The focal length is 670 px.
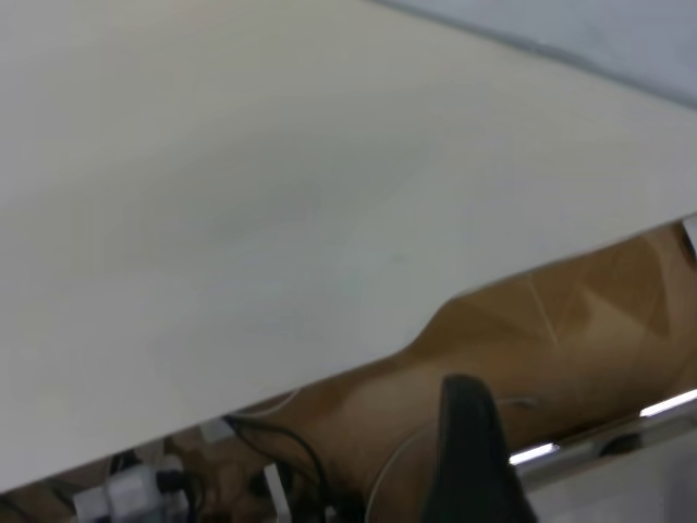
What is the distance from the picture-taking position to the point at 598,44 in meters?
0.491

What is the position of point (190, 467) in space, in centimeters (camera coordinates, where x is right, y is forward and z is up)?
(-30.1, 121.8, -36.1)

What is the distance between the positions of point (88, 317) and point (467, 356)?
0.935 meters

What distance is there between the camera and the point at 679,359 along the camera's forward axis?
4.186 ft

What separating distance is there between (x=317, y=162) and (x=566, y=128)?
180mm

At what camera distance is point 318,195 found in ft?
1.536

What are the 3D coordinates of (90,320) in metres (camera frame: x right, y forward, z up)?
(-0.177, 0.449, -0.034)

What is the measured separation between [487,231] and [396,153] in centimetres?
8.5

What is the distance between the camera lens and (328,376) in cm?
44.2

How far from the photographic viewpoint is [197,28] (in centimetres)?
49.3

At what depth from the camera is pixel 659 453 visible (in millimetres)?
701

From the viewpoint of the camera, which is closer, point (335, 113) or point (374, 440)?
point (335, 113)

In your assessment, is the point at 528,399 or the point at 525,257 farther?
the point at 528,399

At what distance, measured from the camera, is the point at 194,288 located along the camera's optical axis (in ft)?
1.489

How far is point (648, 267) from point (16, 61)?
1194 millimetres

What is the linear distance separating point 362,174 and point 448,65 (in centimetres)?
10.4

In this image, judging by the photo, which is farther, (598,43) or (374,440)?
(374,440)

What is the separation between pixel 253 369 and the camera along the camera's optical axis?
1.452 feet

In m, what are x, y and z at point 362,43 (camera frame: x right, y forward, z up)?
(0.004, 0.492, 0.166)

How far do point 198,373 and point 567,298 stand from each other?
1.042 meters

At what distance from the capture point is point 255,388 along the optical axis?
440 millimetres
